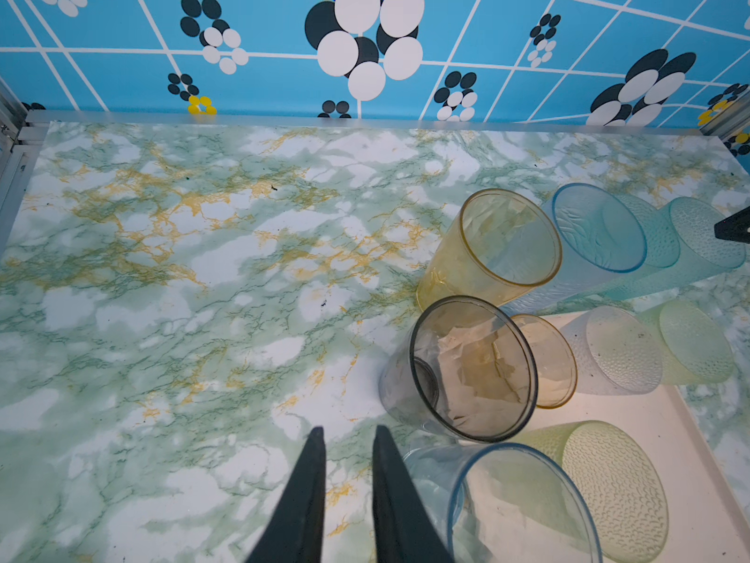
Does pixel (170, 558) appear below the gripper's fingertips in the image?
yes
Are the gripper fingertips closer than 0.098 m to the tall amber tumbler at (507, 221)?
no
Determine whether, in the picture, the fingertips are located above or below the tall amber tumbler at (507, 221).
below
